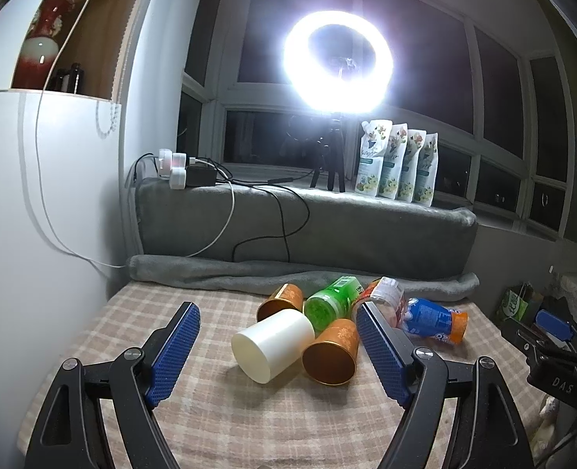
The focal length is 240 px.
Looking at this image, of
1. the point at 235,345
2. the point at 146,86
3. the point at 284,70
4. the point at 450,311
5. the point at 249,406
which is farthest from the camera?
the point at 284,70

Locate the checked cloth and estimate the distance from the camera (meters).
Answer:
(213, 419), 0.202 meters

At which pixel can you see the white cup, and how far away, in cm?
[273,344], 26.0 cm

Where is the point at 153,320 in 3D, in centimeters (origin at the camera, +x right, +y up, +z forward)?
(-22.8, -14.5, 34.5)

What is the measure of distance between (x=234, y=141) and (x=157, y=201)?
845 mm

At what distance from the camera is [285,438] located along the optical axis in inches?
7.50

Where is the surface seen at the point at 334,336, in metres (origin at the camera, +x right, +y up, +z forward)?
(0.059, -0.129, 0.281)

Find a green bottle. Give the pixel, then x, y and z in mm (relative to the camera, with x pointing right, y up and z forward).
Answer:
(332, 303), at (69, -107, 362)

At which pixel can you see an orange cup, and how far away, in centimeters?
[332, 356], 30.0 centimeters

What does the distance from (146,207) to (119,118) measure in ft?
0.729

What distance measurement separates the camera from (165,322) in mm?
348

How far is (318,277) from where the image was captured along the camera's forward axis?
476 mm

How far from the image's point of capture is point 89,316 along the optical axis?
344 millimetres

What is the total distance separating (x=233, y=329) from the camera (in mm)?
364

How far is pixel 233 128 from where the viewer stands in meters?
1.168

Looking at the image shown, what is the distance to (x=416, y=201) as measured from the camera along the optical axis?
2.199 feet

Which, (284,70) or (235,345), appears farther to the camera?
(284,70)

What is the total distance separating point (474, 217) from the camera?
1.613 feet

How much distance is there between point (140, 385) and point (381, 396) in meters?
0.307

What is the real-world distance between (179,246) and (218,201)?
13.9cm

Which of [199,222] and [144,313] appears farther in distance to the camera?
[199,222]
